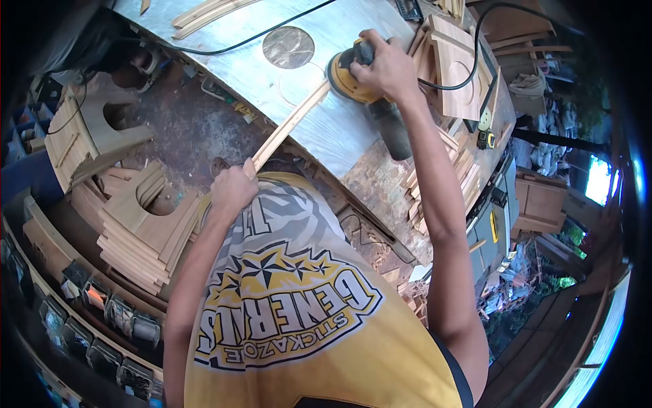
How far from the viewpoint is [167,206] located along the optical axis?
1108 millimetres

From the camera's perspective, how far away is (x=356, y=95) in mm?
369

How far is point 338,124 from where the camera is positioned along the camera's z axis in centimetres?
44.1

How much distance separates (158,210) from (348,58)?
1.33 metres

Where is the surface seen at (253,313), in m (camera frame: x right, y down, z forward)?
(-0.065, 0.100, 0.190)

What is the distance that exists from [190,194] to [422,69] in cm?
126.2

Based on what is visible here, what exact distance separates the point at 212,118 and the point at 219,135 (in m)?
0.12

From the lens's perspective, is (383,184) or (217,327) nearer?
(217,327)

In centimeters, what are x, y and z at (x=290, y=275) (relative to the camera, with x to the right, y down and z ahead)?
(-3.3, 7.4, 24.5)

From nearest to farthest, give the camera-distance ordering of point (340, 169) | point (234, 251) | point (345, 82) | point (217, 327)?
point (217, 327) < point (234, 251) < point (345, 82) < point (340, 169)

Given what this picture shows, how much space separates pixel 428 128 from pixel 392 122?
0.12 meters

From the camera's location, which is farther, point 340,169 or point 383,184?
point 383,184

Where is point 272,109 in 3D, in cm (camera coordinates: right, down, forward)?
(-9.3, -21.7, 38.7)

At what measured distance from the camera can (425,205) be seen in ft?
1.04

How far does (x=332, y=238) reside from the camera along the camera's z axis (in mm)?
332

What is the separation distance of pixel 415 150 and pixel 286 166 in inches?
17.86

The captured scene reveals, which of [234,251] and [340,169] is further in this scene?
[340,169]

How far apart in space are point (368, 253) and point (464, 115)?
148.4cm

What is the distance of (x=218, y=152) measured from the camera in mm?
1102

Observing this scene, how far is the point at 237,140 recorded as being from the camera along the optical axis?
113.0 cm

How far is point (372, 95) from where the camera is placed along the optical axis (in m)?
0.35

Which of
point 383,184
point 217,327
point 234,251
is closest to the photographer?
point 217,327

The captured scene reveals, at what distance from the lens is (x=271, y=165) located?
2.089 feet
